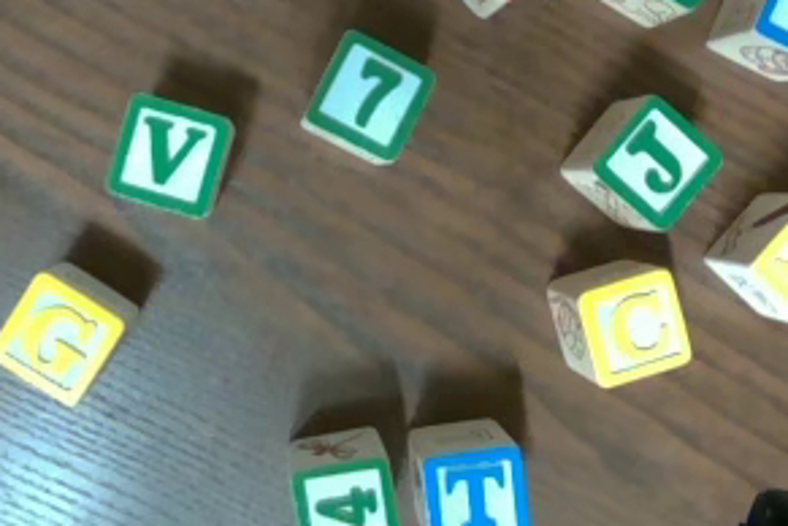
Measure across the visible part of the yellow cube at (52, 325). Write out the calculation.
Physical span ≈ 3.0 cm
Opposite edges: (19, 304), (106, 359)
Span in pixels = √((106 − 19)² + (359 − 304)²) = 103 px
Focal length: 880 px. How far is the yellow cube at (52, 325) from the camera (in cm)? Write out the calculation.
Distance from the camera = focal length × physical span ÷ span in pixels = 880 × 3.0 ÷ 103 = 25.6 cm
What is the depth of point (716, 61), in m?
0.289
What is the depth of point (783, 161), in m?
0.292
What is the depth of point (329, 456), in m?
0.273
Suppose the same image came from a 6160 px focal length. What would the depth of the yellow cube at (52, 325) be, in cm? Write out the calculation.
Distance from the camera = focal length × physical span ÷ span in pixels = 6160 × 3.0 ÷ 103 = 179.4 cm
